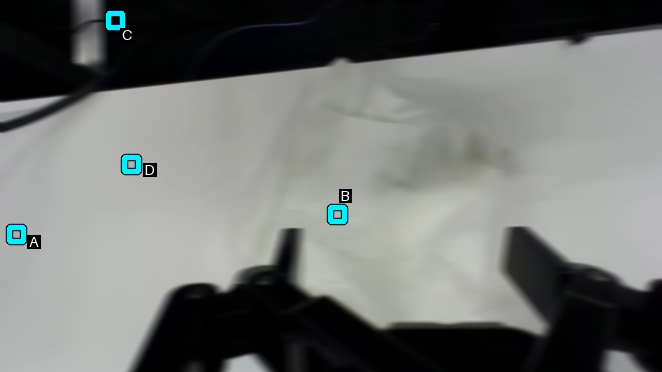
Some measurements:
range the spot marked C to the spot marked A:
1203 mm
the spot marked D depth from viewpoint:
234 mm
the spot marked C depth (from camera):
1193 mm
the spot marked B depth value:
216 mm
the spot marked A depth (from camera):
242 mm
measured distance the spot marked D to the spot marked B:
132 mm
